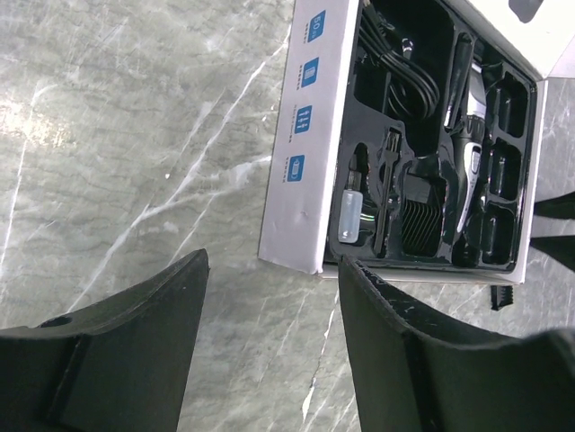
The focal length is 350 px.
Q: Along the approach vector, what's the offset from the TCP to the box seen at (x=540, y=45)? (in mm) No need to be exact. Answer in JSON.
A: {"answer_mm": 238}
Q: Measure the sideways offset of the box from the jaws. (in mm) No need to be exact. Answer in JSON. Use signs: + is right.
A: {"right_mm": 229}
